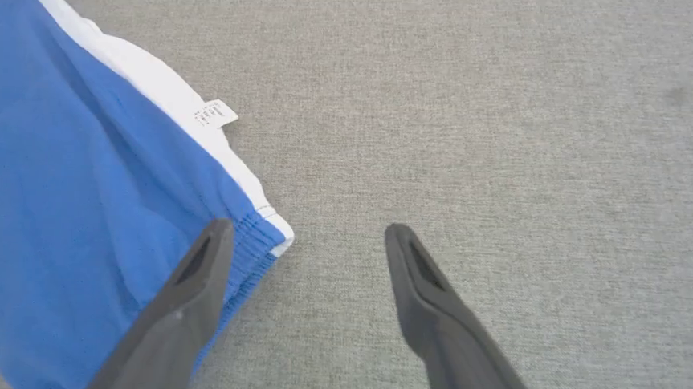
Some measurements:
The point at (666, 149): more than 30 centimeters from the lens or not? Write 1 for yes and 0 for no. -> 0
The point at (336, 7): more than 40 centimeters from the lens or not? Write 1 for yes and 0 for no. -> 0
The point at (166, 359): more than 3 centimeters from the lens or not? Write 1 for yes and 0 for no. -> 1
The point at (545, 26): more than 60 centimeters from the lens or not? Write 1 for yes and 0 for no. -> 0
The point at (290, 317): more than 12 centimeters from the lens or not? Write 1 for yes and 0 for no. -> 1
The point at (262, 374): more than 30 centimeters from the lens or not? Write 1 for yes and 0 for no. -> 0
